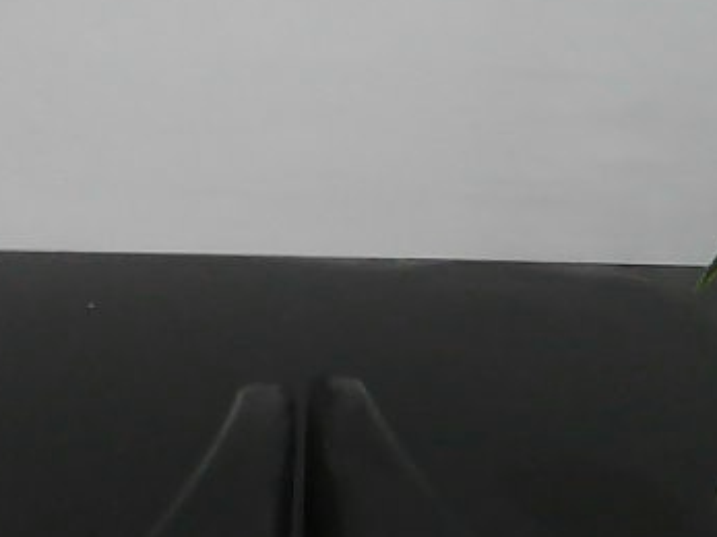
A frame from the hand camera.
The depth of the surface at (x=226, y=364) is 662mm.
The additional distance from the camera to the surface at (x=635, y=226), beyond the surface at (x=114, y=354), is 236mm.
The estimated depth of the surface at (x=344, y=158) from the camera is 860mm.
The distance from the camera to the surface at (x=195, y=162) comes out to 850mm.
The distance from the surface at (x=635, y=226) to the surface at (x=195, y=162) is 385mm.
